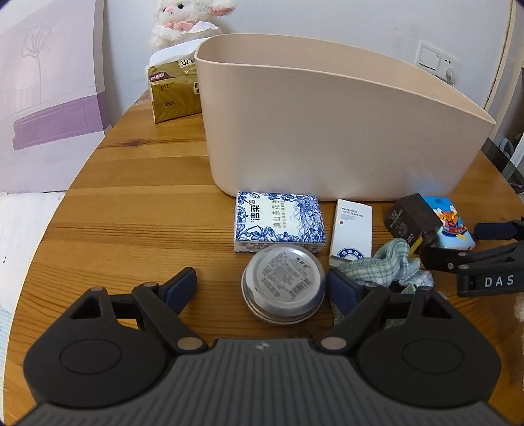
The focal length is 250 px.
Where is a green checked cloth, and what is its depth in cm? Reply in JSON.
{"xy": [389, 265], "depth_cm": 13.7}
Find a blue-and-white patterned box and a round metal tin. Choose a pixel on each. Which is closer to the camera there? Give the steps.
Blue-and-white patterned box: at (278, 221), depth: about 17.0 cm
Round metal tin: at (283, 283), depth: about 13.9 cm
Depths: 13.9 < 17.0
Answer: round metal tin
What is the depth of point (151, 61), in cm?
28.0
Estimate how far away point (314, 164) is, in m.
0.170
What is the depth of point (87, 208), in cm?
19.4
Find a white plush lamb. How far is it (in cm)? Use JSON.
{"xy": [183, 19], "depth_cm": 31.7}
